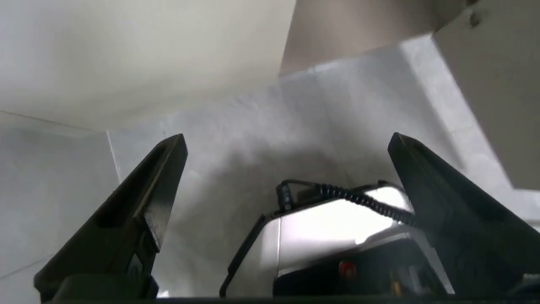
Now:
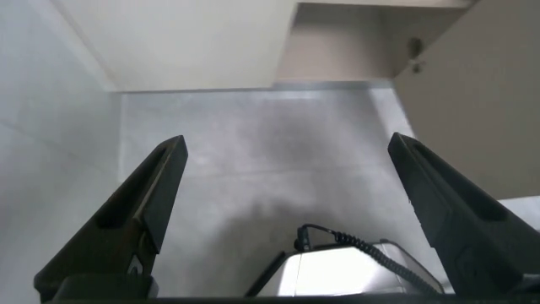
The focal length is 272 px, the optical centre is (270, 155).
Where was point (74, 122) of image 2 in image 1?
[48, 217]
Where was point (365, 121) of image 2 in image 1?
[399, 89]
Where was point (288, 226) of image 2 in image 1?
hidden
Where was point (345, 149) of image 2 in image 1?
[379, 132]
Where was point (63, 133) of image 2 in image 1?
[38, 241]
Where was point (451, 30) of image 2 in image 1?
out of view
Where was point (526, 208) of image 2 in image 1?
out of view
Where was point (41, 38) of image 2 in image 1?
out of view
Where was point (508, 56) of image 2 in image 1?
out of view
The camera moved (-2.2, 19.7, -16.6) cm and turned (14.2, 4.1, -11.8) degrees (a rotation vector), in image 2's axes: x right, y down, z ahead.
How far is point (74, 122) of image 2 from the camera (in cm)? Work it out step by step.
Match in image 1: (48, 217)
Lens distortion: small
With the camera's turn undone = (48, 217) rotated by (-14.2, -4.1, 11.8) degrees = (-22, 242)
Parallax in y = 242 - 122 = 120 px
Pixels from centre = 242 - 155 = 87 px
Depth = (focal length * move down - pixels from centre * move ahead) / parallax = (272 * 19.7 - 87 * (-16.6)) / 120 = (5358.4 - (-1444.2)) / 120 = 6802.6 / 120 = 56.7 cm
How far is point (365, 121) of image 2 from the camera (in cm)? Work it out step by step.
Match in image 1: (399, 89)
Lens distortion: small
With the camera's turn undone = (399, 89) rotated by (-14.2, -4.1, 11.8) degrees = (377, 182)
Parallax in y = 182 - 121 = 61 px
Pixels from centre = 182 - 155 = 27 px
Depth = (focal length * move down - pixels from centre * move ahead) / parallax = (272 * 19.7 - 27 * (-16.6)) / 61 = (5358.4 - (-448.2)) / 61 = 5806.6 / 61 = 95.2 cm
